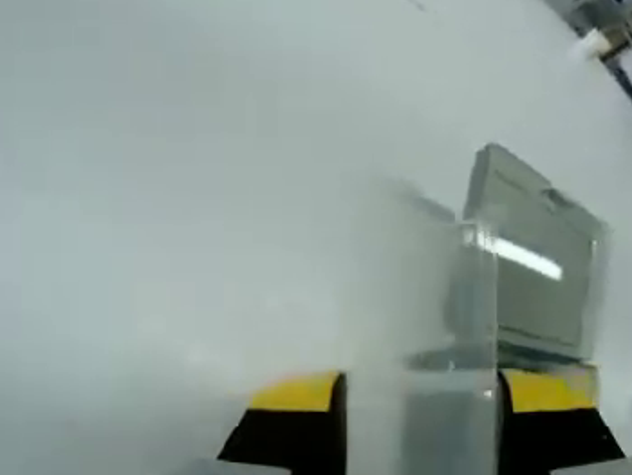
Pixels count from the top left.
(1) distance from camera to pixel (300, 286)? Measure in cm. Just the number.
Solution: 20.9
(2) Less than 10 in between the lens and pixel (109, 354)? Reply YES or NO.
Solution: YES.
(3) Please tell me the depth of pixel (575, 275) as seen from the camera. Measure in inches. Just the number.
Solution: 9.8
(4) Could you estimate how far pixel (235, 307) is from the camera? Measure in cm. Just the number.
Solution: 18.9
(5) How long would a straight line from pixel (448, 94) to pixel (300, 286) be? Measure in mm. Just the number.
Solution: 251
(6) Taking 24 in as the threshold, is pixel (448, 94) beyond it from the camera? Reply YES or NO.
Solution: NO.
